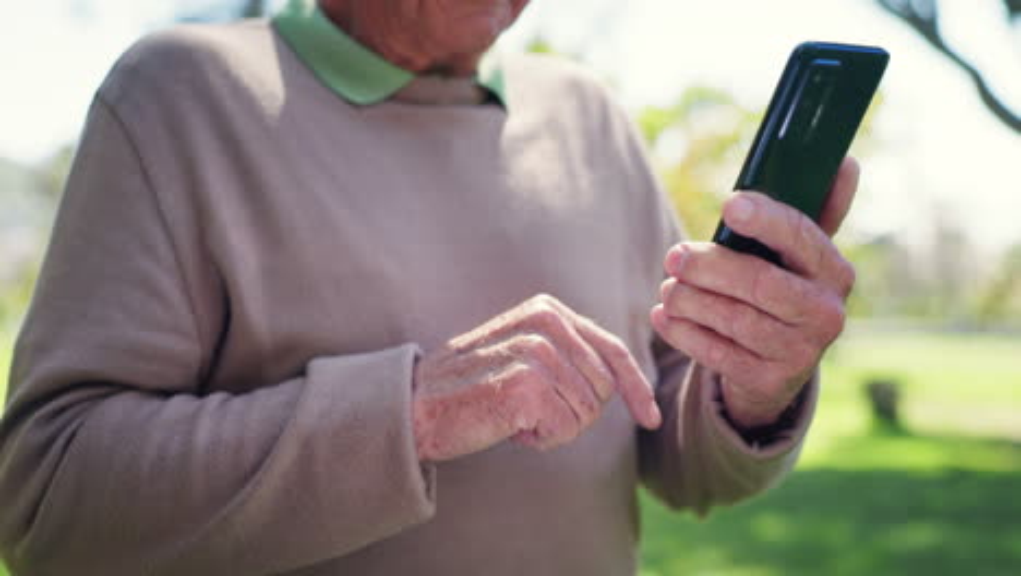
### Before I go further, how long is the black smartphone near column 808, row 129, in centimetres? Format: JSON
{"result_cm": 14.5}

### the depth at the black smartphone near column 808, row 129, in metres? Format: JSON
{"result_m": 0.926}

